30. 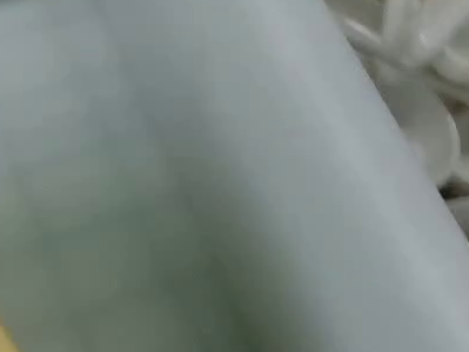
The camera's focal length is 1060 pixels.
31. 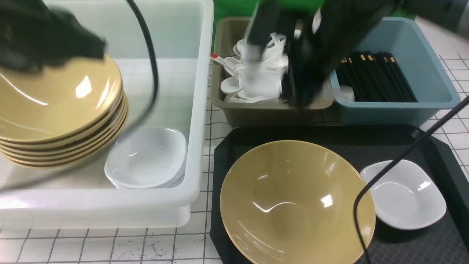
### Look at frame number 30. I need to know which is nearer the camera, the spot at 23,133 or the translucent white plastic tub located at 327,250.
translucent white plastic tub located at 327,250

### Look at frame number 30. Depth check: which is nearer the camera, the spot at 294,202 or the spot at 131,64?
spot at 294,202

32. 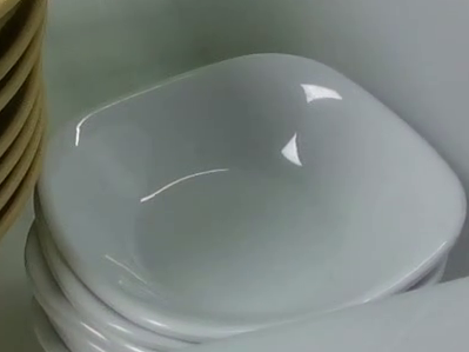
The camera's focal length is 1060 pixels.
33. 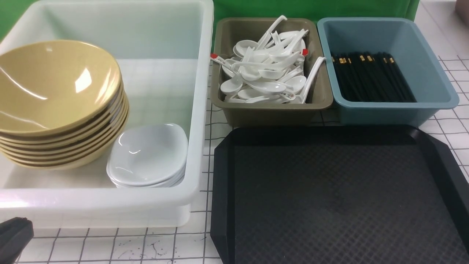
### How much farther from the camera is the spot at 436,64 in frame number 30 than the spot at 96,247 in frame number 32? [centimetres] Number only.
13.8

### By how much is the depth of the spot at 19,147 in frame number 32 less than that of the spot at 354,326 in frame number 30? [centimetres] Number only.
6.5

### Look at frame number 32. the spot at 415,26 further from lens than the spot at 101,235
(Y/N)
Y

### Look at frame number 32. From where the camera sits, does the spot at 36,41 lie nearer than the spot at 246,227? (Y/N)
Y

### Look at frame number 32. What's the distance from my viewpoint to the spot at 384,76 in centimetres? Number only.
38.4

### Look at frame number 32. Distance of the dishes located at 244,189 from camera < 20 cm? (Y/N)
N

